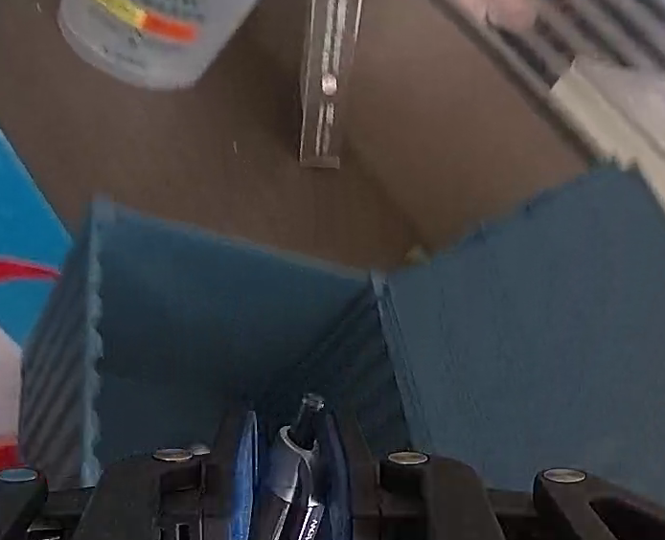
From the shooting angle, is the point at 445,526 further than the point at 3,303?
No

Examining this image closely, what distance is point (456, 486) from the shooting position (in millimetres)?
89

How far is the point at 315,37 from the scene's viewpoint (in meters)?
0.416

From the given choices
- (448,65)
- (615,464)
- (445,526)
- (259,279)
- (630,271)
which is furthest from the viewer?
(448,65)

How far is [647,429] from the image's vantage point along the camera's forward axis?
189mm

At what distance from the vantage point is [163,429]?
0.283 m

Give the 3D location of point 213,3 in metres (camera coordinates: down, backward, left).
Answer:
(-0.158, -0.396, 0.069)

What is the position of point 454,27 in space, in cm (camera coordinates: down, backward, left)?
(-16.4, -46.1, -8.5)

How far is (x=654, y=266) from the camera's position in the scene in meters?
0.212

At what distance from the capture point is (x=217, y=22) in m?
0.413

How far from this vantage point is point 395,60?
19.24 inches

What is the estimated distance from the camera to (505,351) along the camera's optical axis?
0.744 feet

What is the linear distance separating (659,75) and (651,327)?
0.831 feet

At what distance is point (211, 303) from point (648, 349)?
0.496ft

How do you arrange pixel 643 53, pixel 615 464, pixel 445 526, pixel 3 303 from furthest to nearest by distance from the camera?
pixel 643 53 → pixel 3 303 → pixel 615 464 → pixel 445 526

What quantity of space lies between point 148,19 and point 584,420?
1.082 ft

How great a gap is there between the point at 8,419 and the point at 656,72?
0.396m

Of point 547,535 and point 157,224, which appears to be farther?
point 157,224

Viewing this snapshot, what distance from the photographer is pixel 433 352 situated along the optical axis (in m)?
0.241

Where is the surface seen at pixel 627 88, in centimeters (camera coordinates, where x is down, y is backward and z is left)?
(-11.1, -40.5, -18.4)

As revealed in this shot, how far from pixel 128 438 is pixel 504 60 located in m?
0.333

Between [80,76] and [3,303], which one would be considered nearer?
[3,303]

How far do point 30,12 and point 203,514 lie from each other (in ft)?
1.389
